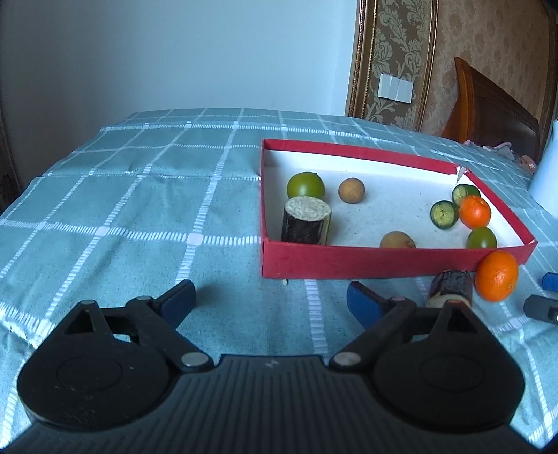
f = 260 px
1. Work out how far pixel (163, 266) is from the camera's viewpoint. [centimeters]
~17.4cm
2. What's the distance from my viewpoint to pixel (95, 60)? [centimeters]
~53.4cm
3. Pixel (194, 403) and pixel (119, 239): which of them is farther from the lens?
pixel (119, 239)
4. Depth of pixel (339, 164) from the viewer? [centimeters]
~31.3cm
